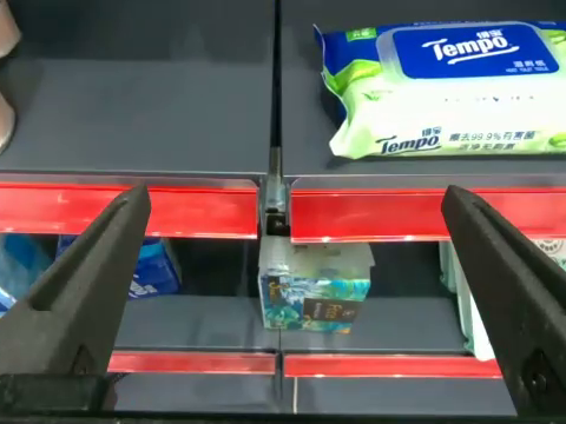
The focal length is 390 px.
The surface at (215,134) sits 0.285 metres from the camera.
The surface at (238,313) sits 0.621 metres from the camera.
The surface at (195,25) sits 0.364 metres from the camera.
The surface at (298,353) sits 0.593 metres from the camera.
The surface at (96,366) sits 0.083 metres from the camera.
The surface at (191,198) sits 0.262 metres from the camera.
